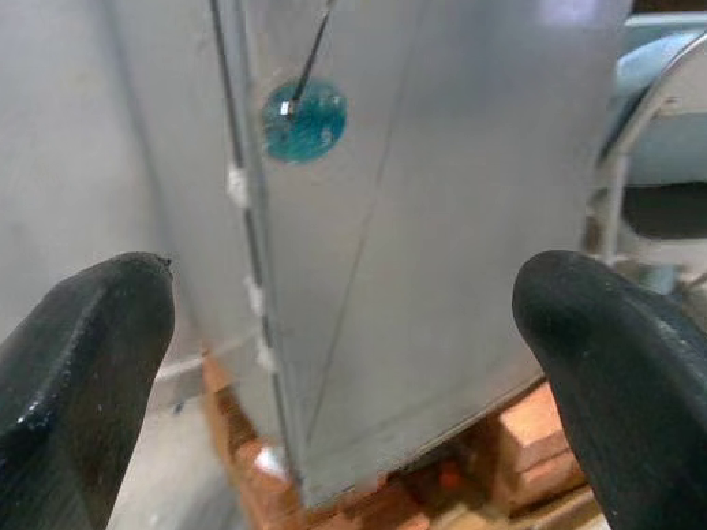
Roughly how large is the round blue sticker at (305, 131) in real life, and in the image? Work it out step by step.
Actual size ≈ 5.8 cm
Edge pixels: (305, 88), (305, 161)
Apparent size = 161 - 88 = 73 px
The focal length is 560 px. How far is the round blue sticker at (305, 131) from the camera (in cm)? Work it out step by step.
Distance = focal length · actual size / apparent size = 560 · 5.8 / 73 = 44.5 cm
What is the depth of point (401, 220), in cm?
53.0
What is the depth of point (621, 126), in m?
0.781
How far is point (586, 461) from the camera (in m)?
0.083
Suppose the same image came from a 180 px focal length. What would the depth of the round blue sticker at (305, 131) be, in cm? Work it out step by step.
Distance = focal length · actual size / apparent size = 180 · 5.8 / 73 = 14.3 cm
